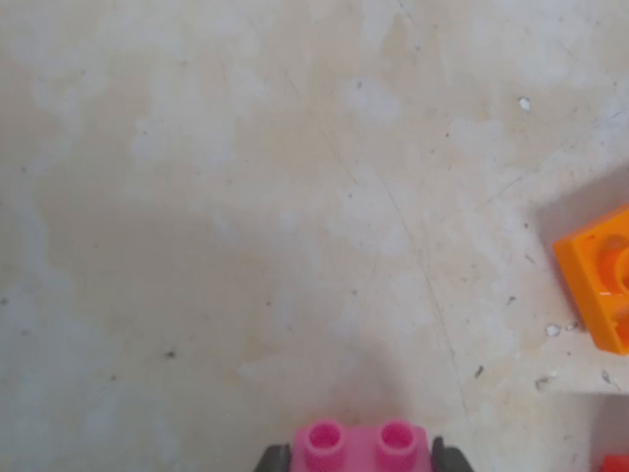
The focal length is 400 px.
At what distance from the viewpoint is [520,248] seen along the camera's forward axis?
112mm

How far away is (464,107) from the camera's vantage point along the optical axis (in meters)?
0.114

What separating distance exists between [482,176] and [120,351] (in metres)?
0.105

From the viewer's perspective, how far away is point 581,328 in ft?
0.363

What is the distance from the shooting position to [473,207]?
11.2 centimetres

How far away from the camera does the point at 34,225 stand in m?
0.106

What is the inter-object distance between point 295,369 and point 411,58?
0.087 m

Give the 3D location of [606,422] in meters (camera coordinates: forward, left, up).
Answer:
(0.109, -0.083, -0.050)

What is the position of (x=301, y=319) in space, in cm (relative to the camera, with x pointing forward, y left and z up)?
(10.7, 0.3, -2.1)

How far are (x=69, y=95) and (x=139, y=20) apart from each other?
26mm

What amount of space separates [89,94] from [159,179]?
27 millimetres

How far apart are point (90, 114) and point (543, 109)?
4.97 inches

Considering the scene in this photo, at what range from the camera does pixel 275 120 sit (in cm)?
11.1

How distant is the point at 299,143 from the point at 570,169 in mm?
81

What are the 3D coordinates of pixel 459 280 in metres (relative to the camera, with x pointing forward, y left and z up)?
(0.110, -0.041, -0.012)

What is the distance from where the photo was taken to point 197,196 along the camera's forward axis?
0.357 feet

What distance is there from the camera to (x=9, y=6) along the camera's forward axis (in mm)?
110

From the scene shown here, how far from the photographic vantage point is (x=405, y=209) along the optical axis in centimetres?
11.1
